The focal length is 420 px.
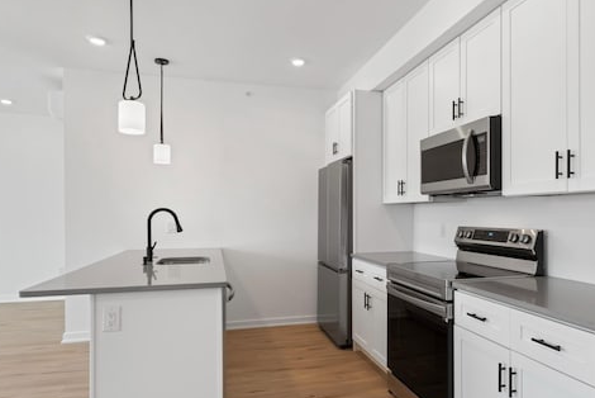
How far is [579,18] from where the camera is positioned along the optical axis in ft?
5.77

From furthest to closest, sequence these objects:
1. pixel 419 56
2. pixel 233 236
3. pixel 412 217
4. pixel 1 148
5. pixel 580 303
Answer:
pixel 1 148 → pixel 233 236 → pixel 412 217 → pixel 419 56 → pixel 580 303

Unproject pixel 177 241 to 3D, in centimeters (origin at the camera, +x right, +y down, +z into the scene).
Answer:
(-124, 45, 450)

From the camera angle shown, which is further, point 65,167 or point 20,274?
point 20,274

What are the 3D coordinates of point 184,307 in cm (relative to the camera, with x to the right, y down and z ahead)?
(-57, 55, 216)

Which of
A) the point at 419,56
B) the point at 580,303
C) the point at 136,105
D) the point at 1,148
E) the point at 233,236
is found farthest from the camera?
the point at 1,148

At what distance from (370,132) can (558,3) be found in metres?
2.02

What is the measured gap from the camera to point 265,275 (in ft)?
15.2

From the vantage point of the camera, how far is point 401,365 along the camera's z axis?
2.62 m

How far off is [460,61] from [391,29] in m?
0.86

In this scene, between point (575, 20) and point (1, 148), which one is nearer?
point (575, 20)

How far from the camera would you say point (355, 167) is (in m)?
3.76

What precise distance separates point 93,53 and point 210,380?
314 cm

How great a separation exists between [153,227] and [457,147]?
3172mm

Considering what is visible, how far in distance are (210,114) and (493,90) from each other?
3.08m

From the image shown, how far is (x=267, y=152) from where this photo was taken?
473cm

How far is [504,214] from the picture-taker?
2629mm

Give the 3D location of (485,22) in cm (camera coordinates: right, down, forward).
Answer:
(108, -101, 239)

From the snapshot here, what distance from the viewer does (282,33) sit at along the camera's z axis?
3439 millimetres

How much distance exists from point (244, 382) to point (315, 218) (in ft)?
6.90

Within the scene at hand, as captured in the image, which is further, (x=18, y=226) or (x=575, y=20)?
(x=18, y=226)

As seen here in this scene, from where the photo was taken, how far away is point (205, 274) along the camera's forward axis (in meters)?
2.42

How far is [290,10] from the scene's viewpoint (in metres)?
3.06
